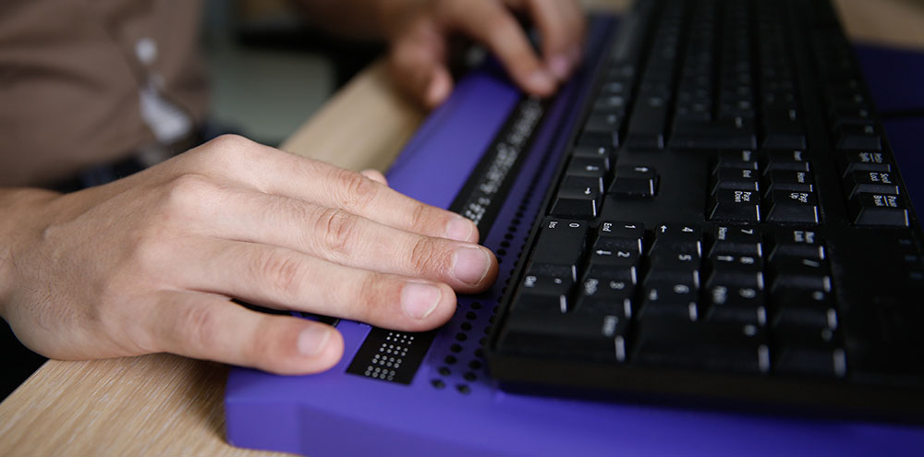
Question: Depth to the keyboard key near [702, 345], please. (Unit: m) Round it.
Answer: 0.22 meters.

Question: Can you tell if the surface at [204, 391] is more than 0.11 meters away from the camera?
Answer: Yes.

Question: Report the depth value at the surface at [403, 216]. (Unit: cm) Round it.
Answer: 29 centimeters.

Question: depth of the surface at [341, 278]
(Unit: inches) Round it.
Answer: 10 inches.

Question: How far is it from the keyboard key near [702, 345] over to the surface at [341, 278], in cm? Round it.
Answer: 11 centimeters.

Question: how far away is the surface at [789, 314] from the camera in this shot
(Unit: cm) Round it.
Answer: 23 centimeters.

